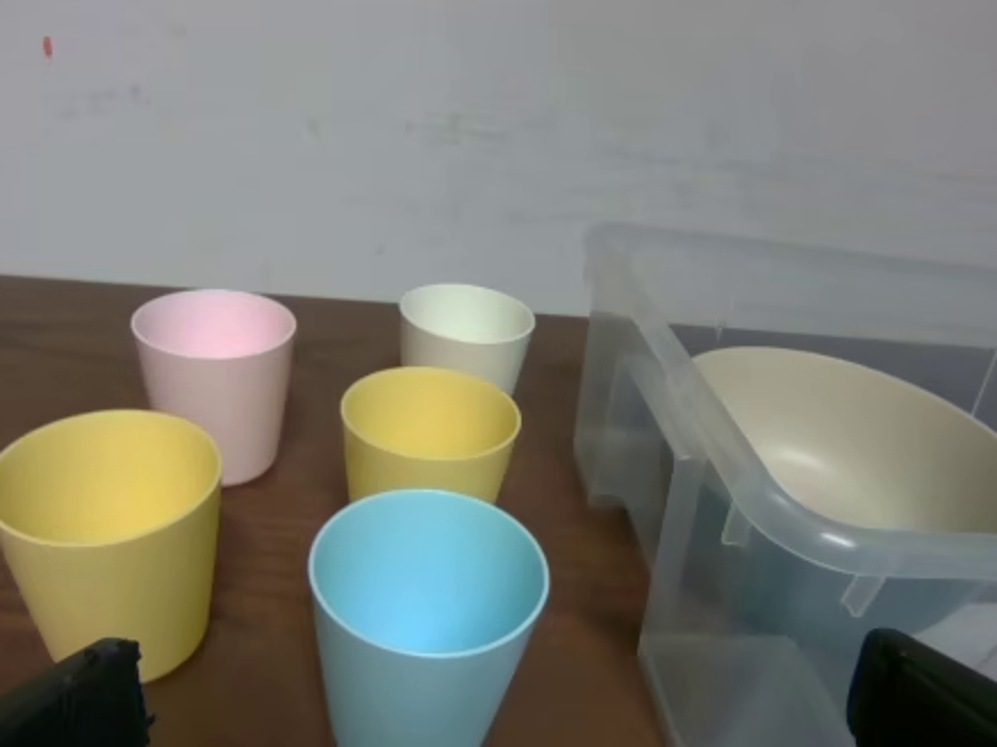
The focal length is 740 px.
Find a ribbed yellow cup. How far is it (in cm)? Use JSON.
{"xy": [101, 488], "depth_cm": 29.2}
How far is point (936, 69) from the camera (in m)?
0.560
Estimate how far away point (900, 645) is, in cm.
8.6
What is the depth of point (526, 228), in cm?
59.0
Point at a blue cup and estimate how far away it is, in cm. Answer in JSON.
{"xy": [429, 568], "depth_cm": 27.6}
